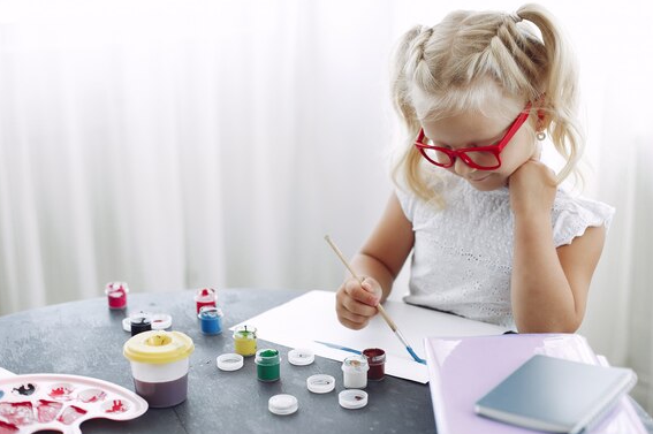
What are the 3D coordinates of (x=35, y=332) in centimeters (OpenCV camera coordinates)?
(-41, 16, 102)

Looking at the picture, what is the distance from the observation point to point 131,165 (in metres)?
1.90

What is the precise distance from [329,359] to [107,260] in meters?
1.21

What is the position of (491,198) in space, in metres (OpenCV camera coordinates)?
(0.28, -0.03, 1.20)

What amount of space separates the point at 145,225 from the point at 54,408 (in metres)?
1.17

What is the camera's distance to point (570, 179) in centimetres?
129

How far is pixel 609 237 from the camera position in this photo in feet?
5.50

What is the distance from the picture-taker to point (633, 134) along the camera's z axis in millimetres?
1606

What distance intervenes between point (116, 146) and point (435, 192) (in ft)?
3.22

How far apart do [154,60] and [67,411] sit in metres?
1.25

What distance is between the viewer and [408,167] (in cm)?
125

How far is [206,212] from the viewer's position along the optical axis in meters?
1.94

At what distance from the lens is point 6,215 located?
186cm

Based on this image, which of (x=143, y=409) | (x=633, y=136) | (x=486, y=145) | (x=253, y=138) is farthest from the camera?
(x=253, y=138)

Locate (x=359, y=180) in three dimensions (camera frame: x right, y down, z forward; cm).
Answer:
(9, -10, 192)

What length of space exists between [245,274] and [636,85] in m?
1.11

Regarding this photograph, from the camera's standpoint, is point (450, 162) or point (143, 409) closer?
point (143, 409)

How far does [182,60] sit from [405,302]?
3.17 feet

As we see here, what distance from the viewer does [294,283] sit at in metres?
2.02

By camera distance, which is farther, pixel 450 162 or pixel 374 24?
pixel 374 24

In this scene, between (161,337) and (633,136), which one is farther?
(633,136)

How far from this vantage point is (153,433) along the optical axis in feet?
2.44

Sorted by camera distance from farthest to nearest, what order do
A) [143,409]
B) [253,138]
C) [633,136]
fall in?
[253,138] > [633,136] > [143,409]
